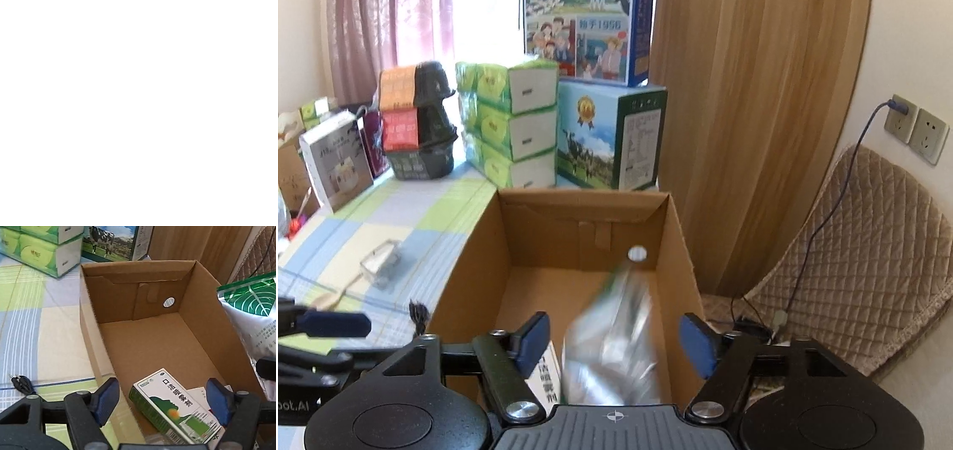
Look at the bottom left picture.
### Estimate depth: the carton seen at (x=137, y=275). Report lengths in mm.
364 millimeters.

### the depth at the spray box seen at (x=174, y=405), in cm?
Roughly 26.6 centimeters from the viewpoint.

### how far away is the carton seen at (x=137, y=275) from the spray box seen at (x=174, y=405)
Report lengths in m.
Somewhere around 0.213 meters.

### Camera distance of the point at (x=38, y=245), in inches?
I'd estimate 17.7 inches.

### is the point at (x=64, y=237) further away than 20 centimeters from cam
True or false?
true

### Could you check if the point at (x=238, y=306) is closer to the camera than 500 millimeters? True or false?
true

